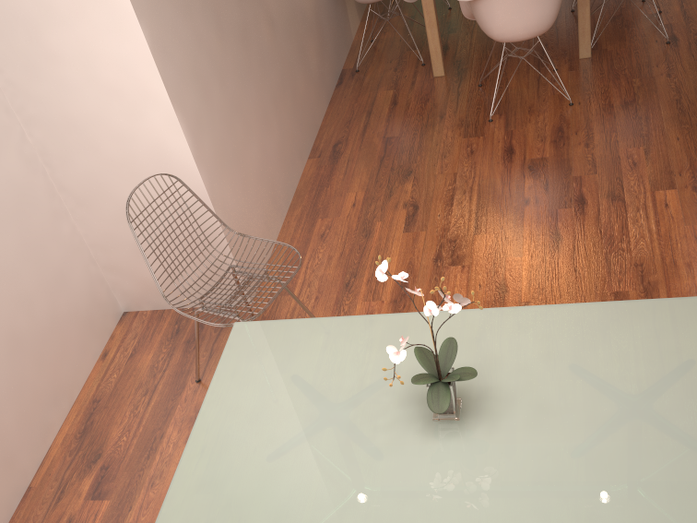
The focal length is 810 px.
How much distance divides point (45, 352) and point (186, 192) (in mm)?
960

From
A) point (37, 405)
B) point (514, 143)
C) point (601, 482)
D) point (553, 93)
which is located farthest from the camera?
point (553, 93)

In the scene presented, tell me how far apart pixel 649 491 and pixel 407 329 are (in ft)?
3.32

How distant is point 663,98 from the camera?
4760 mm

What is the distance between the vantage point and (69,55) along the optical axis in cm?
340

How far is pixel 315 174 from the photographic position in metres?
4.95

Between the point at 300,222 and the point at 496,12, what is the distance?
1.57 meters

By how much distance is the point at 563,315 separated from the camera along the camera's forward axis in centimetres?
269

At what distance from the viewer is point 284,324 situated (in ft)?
9.81

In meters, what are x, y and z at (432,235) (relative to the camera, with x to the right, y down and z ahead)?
(0.43, -0.13, 4.19)

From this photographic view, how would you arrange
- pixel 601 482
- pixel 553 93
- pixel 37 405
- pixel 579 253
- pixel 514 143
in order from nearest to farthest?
pixel 601 482, pixel 37 405, pixel 579 253, pixel 514 143, pixel 553 93

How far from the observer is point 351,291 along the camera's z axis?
3981 mm

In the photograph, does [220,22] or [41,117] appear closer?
[41,117]

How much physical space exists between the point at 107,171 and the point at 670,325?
2.47m

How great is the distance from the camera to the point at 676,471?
6.93ft

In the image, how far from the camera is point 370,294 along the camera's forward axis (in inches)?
155

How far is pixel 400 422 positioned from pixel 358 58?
3949 millimetres

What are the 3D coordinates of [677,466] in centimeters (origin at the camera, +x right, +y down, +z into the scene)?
(89, 55, 212)

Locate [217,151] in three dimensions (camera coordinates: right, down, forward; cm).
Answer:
(-60, -50, 384)

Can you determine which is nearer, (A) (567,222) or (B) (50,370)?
(B) (50,370)

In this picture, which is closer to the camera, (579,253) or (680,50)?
(579,253)

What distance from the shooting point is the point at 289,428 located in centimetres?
256

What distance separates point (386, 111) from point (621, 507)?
3.73m
